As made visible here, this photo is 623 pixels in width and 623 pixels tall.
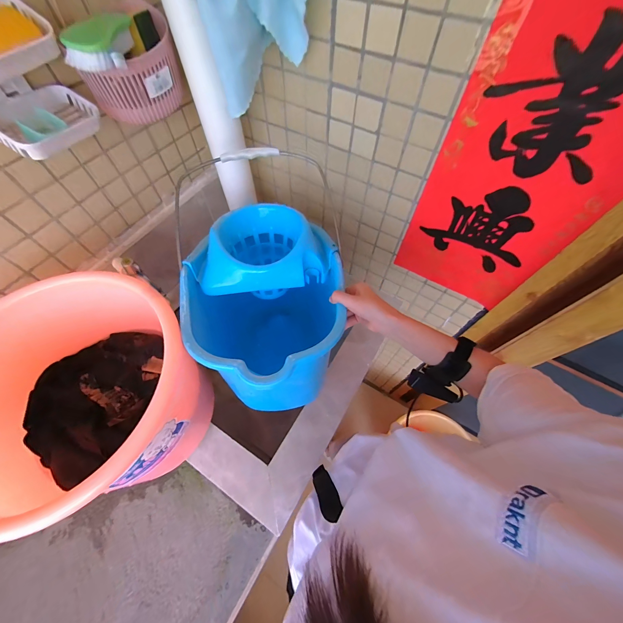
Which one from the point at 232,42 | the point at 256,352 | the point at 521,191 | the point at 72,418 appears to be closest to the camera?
the point at 232,42

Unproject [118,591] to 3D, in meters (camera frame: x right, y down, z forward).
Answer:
(-0.396, 0.574, 0.552)

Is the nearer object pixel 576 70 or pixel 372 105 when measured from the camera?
pixel 576 70

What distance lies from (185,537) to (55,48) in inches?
34.23

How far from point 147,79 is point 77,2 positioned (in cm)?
14.0

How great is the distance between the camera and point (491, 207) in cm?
46.1

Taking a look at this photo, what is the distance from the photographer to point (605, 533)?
161 mm

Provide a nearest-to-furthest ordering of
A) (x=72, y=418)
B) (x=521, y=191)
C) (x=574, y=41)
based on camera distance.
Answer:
1. (x=574, y=41)
2. (x=521, y=191)
3. (x=72, y=418)

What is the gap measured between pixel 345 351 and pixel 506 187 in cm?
46.0

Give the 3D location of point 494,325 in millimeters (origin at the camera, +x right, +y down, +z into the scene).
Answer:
(451, 34, 665)

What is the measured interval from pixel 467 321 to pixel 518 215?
0.322 metres

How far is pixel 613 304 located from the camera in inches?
19.55

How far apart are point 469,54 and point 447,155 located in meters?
0.124

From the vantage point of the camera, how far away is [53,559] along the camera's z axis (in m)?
0.587

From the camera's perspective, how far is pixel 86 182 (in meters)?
0.520

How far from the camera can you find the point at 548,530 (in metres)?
0.172

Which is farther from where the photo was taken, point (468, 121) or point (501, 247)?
point (501, 247)

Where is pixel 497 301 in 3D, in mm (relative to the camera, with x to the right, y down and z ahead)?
(416, -23, 603)

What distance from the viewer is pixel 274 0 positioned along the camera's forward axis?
361 millimetres

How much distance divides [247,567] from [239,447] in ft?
0.755

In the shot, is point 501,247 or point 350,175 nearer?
point 501,247

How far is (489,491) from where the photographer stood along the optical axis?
0.211 m

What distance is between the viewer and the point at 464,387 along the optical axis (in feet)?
1.333
